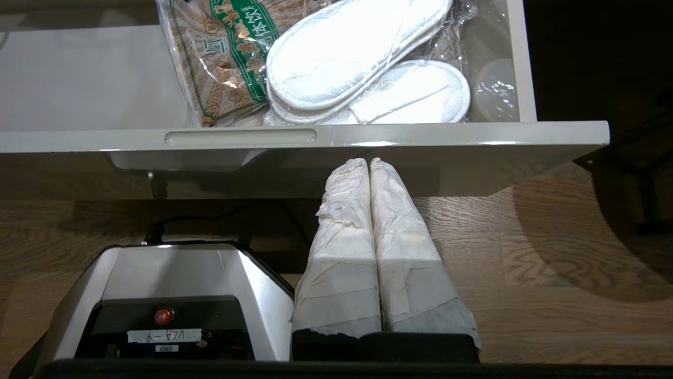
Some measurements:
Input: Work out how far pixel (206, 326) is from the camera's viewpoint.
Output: 579 mm
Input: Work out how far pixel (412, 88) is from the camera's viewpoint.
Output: 435 mm
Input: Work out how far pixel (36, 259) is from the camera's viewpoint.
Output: 877 mm
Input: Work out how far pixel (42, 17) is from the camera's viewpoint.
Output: 548 mm
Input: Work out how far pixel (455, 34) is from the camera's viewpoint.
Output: 430 mm
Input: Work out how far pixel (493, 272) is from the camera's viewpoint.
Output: 807 mm
